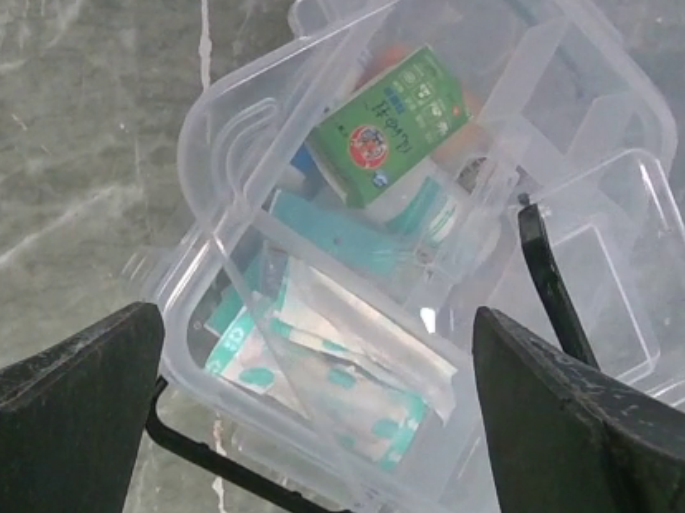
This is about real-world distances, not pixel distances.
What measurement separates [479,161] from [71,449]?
18.2 cm

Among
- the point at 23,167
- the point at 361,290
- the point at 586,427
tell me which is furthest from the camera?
the point at 23,167

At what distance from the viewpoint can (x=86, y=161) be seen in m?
0.301

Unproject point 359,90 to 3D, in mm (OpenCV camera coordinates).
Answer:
(6, -57, 222)

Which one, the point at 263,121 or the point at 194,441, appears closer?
the point at 263,121

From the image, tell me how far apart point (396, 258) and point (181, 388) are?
8.3cm

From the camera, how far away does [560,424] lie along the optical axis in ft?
0.299

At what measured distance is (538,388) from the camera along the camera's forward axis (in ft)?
0.328

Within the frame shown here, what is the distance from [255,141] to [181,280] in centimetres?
4.9

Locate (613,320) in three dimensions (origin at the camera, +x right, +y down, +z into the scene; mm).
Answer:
(116, 27, 277)

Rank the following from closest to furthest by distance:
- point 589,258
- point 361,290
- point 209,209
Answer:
point 209,209
point 361,290
point 589,258

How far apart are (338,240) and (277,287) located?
26 mm

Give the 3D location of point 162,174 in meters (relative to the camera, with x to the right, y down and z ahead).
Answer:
(-0.088, -0.040, 0.317)

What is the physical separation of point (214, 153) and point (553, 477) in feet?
0.462

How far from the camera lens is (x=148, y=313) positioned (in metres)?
0.142

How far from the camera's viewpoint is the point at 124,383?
12.6cm

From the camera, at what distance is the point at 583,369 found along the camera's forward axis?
0.103m

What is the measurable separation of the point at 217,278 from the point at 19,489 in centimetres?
12.0

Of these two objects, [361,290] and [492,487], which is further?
[492,487]

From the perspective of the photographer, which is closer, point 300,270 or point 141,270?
point 300,270

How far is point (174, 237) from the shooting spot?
12.63 inches

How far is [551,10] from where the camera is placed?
0.844ft

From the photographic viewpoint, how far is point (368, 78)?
223 mm
